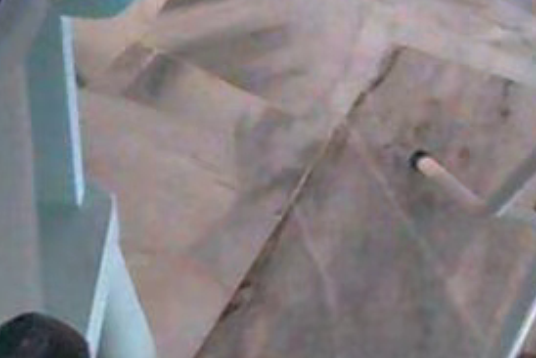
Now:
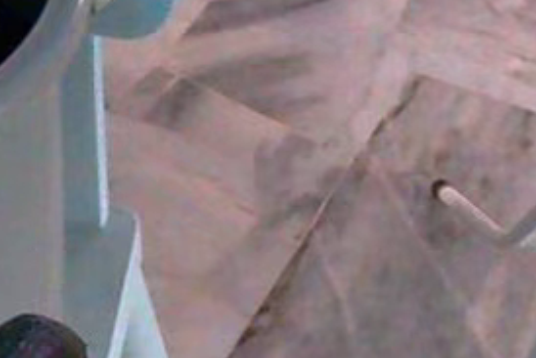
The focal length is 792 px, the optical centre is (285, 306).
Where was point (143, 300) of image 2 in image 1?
[123, 278]
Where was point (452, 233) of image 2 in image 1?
[432, 204]
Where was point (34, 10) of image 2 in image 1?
out of view
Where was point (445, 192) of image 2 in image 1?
[423, 163]
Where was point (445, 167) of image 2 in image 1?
[424, 138]
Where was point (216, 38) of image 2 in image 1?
[193, 12]
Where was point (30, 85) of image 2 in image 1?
out of view
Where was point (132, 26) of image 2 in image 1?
[97, 7]
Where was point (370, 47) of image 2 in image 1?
[349, 19]
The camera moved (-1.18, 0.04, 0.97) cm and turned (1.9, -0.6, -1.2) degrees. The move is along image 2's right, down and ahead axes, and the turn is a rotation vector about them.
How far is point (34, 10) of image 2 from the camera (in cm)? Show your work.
Same point in image 1: out of view, so can't triangulate
Estimated depth ≈ 33.5 cm
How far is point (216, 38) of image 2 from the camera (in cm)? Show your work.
Same point in image 1: (193, 12)
Lens distortion: small
With the camera's turn undone = (193, 12) rotated by (-1.9, 0.6, 1.2) degrees = (208, 40)
Disparity in x = 208 - 216 = -8 px, too small to triangulate
Estimated depth ≈ 121.2 cm
